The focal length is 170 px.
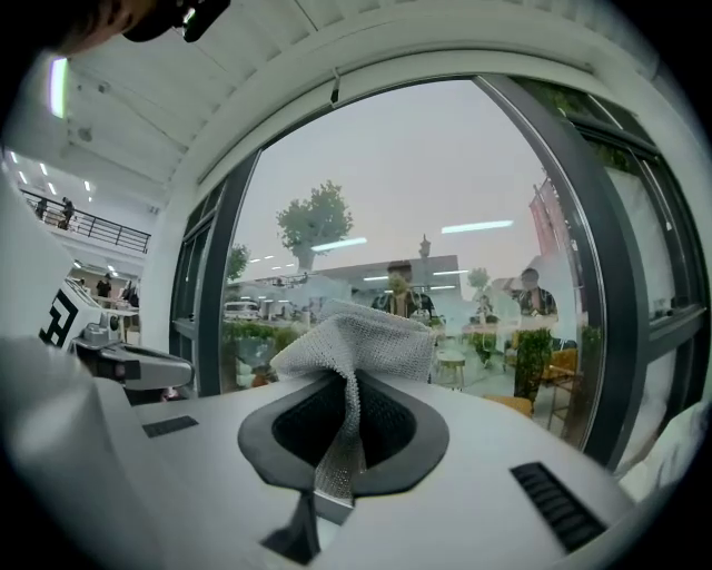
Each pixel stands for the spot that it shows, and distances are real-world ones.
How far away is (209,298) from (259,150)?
1197 millimetres

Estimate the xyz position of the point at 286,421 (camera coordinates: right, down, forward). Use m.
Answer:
(-0.040, 0.081, 0.079)

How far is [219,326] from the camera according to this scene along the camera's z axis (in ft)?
2.59

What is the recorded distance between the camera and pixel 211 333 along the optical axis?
0.75 meters

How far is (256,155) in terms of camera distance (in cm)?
101.9

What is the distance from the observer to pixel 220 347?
0.78 metres

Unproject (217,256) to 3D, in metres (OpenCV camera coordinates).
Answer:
(-0.794, -0.166, 0.810)

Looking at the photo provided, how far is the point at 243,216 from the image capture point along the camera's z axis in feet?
3.17

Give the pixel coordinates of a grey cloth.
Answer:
[357, 328]

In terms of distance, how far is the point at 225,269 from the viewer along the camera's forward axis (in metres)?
0.85

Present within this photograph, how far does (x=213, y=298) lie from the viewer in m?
0.77

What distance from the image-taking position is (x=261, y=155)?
105.4cm
